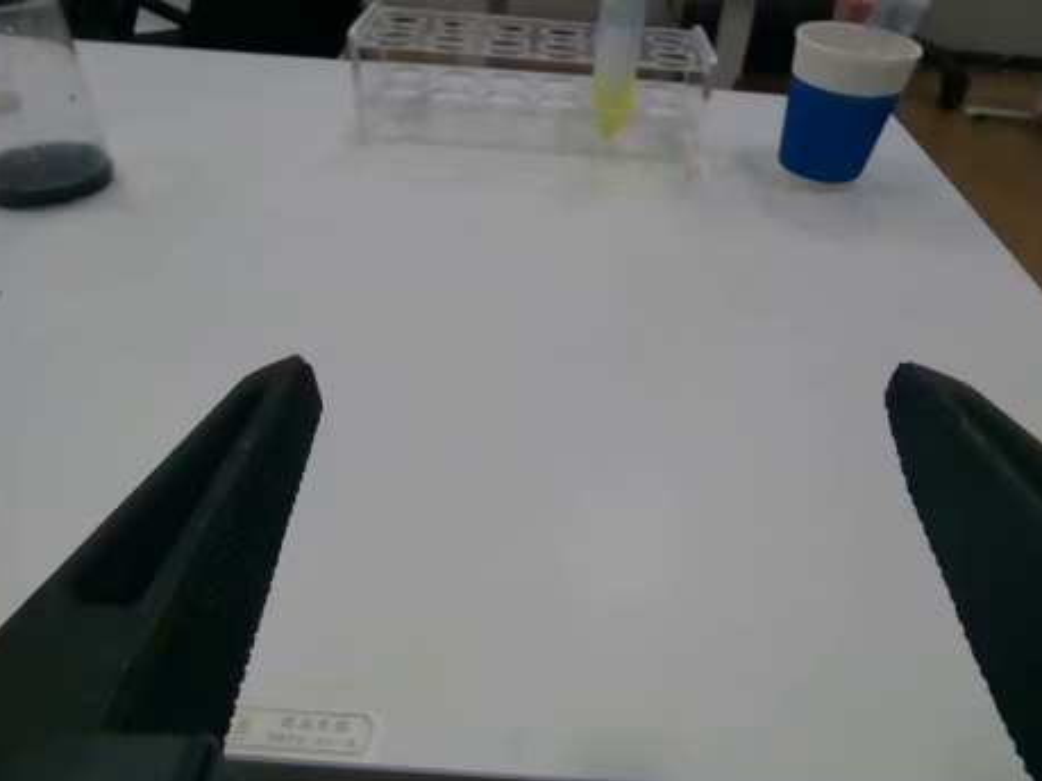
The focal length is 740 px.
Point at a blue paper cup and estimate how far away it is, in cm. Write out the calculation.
Location: (854, 64)
Edges: (788, 95), (891, 110)
Span in pixels = √((891 − 788)² + (110 − 95)²) = 104 px
Physical span ≈ 6.5 cm
Distance from the camera = focal length × physical span / span in pixels = 740 × 6.5 / 104 = 46.2 cm
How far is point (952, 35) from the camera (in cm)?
308.4
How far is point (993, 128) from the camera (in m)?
2.599
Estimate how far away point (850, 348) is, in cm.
37.4
